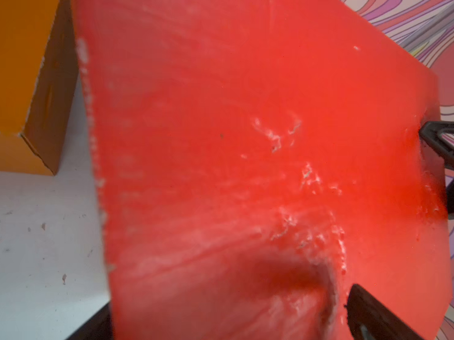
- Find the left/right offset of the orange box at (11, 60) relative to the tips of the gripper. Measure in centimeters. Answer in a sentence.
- Compared with the fingertips, the orange box at (11, 60) sits off to the side by 19.6 cm left.
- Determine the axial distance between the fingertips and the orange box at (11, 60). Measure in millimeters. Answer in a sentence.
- Ignoring sideways offset, the orange box at (11, 60) is ahead of the fingertips along the gripper's axis by 137 mm.
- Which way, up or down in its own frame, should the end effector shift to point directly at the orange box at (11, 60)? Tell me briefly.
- Move the gripper up.
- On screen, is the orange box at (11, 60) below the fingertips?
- No.
